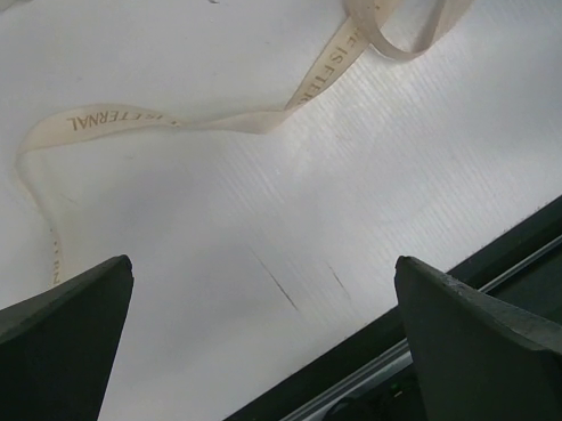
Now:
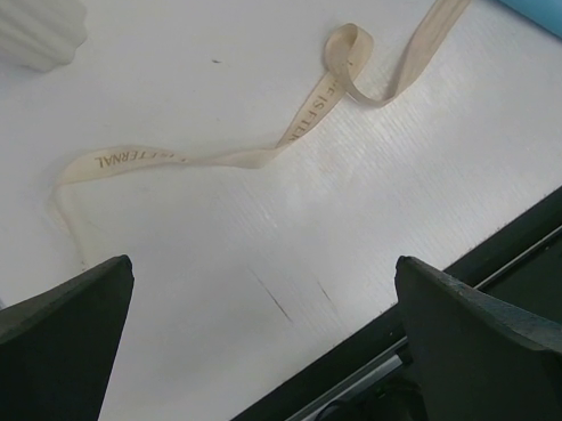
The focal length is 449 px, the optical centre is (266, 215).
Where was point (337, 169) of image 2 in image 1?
[356, 136]
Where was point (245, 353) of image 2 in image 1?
[245, 344]
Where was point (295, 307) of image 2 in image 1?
[303, 294]
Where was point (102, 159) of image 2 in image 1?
[75, 120]
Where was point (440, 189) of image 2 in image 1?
[475, 162]
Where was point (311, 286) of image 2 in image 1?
[322, 271]
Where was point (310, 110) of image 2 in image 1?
[327, 64]
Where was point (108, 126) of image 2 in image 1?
[83, 79]
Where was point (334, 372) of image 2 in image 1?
[344, 365]
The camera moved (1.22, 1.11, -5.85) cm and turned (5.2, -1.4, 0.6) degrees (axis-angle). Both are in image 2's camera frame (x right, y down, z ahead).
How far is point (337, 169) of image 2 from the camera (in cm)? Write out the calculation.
Match in image 1: (356, 136)
Lens distortion: small
Without the rotation = (356, 136) rotated by (-5.2, 1.4, -0.6) degrees = (366, 176)
Disparity in x = 366 − 337 = 29 px
Pixels from centre = 366 − 266 = 100 px
Depth = (focal length × move right − pixels from centre × move ahead) / disparity = (449 × 1.22 − 100 × (-5.85)) / 29 = (547.78 − (-585)) / 29 = 1132.78 / 29 = 39.1 cm
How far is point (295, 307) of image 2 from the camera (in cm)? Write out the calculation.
Match in image 1: (303, 294)
Lens distortion: small
Without the rotation = (303, 294) rotated by (-5.2, 1.4, -0.6) degrees = (316, 337)
Disparity in y = 337 − 307 = 30 px
Pixels from centre = 337 − 215 = 122 px
Depth = (focal length × move down − pixels from centre × move ahead) / disparity = (449 × 1.11 − 122 × (-5.85)) / 30 = (498.39 − (-713.7)) / 30 = 1212.09 / 30 = 40.4 cm
